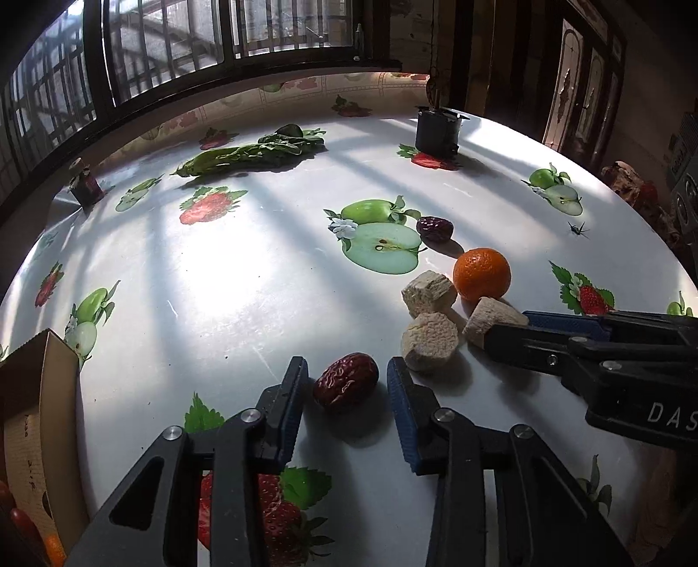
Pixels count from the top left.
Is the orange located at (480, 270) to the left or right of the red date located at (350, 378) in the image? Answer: Right.
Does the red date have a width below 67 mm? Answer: Yes.
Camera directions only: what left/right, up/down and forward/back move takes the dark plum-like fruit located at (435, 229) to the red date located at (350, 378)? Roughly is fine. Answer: Left by 60 mm, then down by 81 mm, then back by 69 mm.
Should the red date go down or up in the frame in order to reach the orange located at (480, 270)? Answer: Up.
